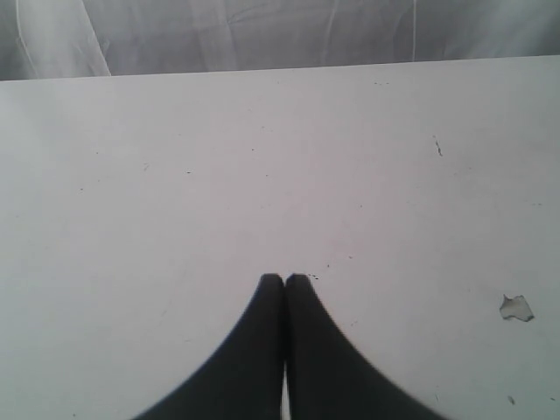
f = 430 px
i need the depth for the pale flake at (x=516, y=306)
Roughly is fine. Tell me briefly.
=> Looking through the camera, the pale flake at (x=516, y=306) is about 30 centimetres away.
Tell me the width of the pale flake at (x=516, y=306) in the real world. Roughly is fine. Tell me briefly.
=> From the image, the width of the pale flake at (x=516, y=306) is estimated at 2 centimetres.
